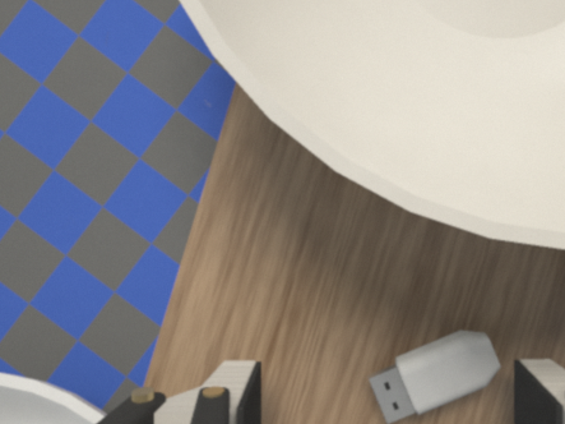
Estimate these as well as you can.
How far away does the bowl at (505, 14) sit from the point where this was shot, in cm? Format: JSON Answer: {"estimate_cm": 14.0}
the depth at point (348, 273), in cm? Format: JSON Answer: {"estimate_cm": 15.5}
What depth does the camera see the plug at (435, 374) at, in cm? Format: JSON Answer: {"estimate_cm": 14.5}
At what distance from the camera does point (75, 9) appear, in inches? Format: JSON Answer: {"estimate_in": 6.2}
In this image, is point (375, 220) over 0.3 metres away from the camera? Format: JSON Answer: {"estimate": false}
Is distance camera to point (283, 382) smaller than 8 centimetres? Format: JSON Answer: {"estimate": false}
